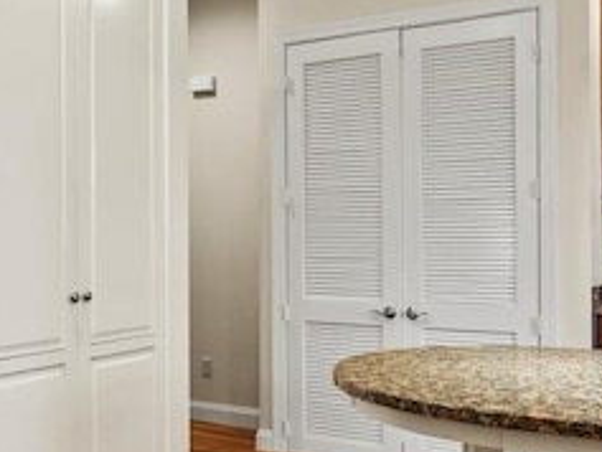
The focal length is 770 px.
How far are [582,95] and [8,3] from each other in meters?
2.66

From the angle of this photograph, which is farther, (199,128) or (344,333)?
(199,128)

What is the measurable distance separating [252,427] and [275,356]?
0.82 meters

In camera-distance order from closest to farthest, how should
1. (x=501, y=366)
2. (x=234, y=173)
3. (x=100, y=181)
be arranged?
(x=501, y=366)
(x=100, y=181)
(x=234, y=173)

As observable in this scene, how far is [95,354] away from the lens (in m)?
2.70

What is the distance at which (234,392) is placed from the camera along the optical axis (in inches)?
205

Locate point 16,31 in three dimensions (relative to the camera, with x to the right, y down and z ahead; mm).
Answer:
(-914, -620, 2405)

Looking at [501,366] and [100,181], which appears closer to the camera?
[501,366]

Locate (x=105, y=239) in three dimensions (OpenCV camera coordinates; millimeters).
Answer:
(-719, 51, 2766)

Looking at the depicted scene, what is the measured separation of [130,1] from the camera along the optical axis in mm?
2925

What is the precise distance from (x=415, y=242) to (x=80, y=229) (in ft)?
6.75

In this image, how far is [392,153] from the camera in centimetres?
422

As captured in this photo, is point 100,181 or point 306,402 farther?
point 306,402

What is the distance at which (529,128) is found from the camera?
12.8ft

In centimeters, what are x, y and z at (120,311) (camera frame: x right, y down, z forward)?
(-68, 32, 284)

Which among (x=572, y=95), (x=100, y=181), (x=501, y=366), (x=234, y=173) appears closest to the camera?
(x=501, y=366)

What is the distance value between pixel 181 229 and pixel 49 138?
0.80 m

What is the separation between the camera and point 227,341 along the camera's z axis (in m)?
5.22

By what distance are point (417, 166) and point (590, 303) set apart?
1077 mm

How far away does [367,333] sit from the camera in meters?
4.29

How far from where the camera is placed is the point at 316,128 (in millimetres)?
4451

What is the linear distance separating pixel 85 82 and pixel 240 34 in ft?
8.83

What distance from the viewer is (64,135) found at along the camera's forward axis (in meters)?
2.57
